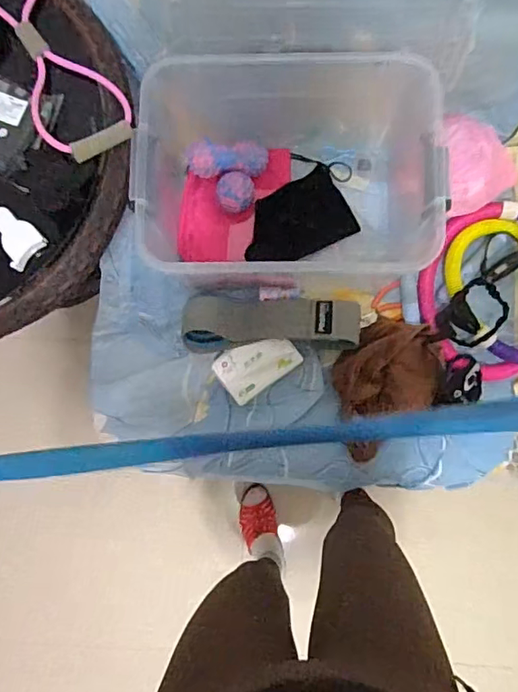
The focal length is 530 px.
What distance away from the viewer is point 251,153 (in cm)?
94.9

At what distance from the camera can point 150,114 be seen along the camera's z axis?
80.3 cm

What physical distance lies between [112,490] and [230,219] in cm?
73.3

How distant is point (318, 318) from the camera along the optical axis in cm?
92.7

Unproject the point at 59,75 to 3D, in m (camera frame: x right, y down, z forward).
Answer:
(-0.290, -0.392, 0.785)

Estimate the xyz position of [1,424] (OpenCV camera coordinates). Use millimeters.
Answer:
(-781, 240, 1589)

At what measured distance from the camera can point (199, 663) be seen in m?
0.617

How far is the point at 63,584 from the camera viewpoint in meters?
1.229

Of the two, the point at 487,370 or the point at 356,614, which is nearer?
the point at 356,614

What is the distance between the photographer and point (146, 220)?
2.616 ft

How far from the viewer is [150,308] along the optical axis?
0.995 m

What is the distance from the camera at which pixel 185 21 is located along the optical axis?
825mm

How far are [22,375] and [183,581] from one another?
765 mm

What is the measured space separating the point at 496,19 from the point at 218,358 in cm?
68.0

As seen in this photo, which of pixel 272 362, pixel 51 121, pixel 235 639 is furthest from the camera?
pixel 272 362

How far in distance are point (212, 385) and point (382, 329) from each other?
321mm

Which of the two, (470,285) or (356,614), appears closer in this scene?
(356,614)

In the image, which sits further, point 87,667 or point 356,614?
point 87,667

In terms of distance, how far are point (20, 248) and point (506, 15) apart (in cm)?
79.9

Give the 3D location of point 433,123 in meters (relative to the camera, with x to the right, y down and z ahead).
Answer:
(0.255, -0.324, 0.789)

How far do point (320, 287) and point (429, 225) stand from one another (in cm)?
25.2

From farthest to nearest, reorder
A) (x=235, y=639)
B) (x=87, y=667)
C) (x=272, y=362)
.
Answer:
(x=87, y=667) > (x=272, y=362) > (x=235, y=639)

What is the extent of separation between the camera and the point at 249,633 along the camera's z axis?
721 millimetres
